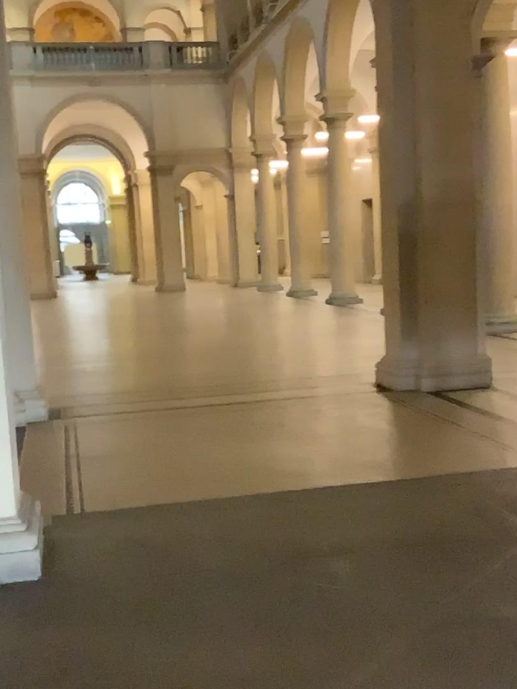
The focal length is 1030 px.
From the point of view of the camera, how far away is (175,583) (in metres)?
4.59

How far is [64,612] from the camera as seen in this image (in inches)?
169

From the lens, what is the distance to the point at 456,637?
3.80 metres

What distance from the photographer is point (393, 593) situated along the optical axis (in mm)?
4301
